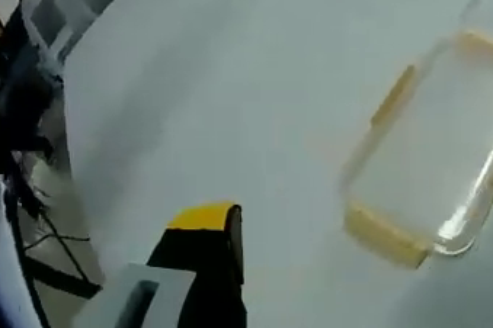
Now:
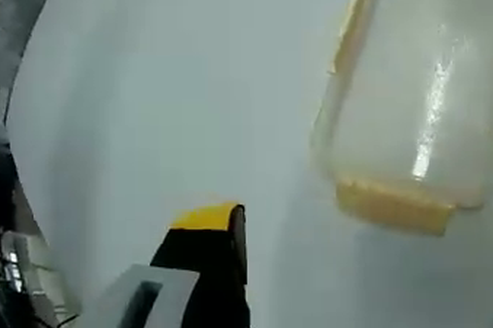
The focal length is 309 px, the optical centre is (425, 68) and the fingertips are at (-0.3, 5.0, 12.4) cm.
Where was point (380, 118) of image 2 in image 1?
[395, 168]
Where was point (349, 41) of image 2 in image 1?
[389, 107]
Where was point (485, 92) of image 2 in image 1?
[483, 168]
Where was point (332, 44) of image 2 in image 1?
[376, 106]
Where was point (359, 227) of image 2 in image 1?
[352, 243]
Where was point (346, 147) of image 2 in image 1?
[363, 183]
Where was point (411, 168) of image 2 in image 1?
[404, 210]
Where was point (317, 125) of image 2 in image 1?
[347, 164]
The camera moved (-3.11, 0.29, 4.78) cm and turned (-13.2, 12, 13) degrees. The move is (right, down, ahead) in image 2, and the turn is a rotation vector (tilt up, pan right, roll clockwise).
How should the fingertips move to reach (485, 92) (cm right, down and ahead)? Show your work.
In image 1: (483, 168)
Lens distortion: too large to triangulate
Depth by eye: about 18.8 cm
Right of the camera = (x - centre x) * depth / focal length = (485 - 425) * 18.8 / 309 = 3.7 cm
Down from the camera = (y - centre y) * depth / focal length = (92 - 68) * 18.8 / 309 = 1.5 cm
From the fingertips = (right, down, depth) - fingertips = (3.7, 1.5, 18.8) - (-0.3, 5.0, 12.4) = (4.0, -3.5, 6.4) cm
Between the fingers? no
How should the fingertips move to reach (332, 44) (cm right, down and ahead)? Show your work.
In image 1: (376, 106)
Lens distortion: too large to triangulate
Depth by eye: about 20.3 cm
Right of the camera: about -6.3 cm
Down from the camera: about -1.6 cm
From the fingertips = (right, down, depth) - fingertips = (-6.3, -1.6, 20.3) - (-0.3, 5.0, 12.4) = (-6.0, -6.6, 7.9) cm
Between the fingers? no
